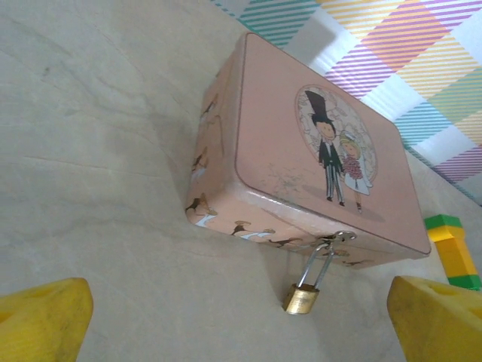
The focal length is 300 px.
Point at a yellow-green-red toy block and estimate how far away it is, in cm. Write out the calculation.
Position in the image: (450, 243)
Edge pixels: (440, 258), (468, 249)
Span in the image = √((468 − 440)² + (258 − 249)²) = 29 px
Physical span ≈ 4.5 cm
Distance from the camera = focal length × physical span / span in the image = 300 × 4.5 / 29 = 46.6 cm
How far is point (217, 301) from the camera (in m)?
0.247
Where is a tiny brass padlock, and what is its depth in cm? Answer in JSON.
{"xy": [303, 299], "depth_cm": 26.9}
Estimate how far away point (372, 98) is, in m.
0.542
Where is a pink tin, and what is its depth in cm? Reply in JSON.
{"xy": [294, 162], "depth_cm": 23.9}
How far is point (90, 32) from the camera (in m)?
0.290
